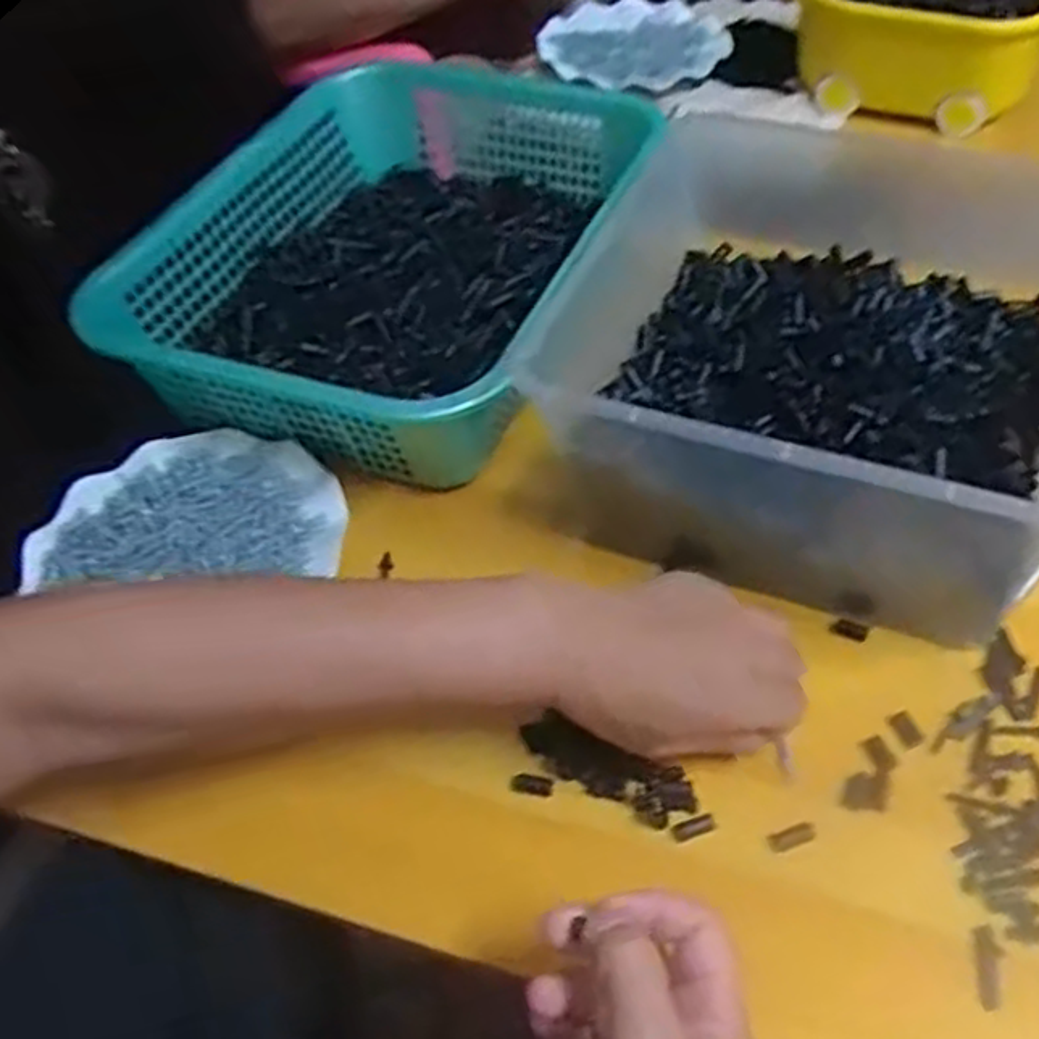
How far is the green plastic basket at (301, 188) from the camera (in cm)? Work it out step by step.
Opposite edges: (73, 326), (662, 121)
Physical span ≈ 44.9 cm
Apparent span = √((662 - 73)² + (326 - 121)²) = 624 px
Focal length ≈ 1020 px
Distance from the camera = focal length · physical span / apparent span = 1020 · 44.9 / 624 = 73.4 cm
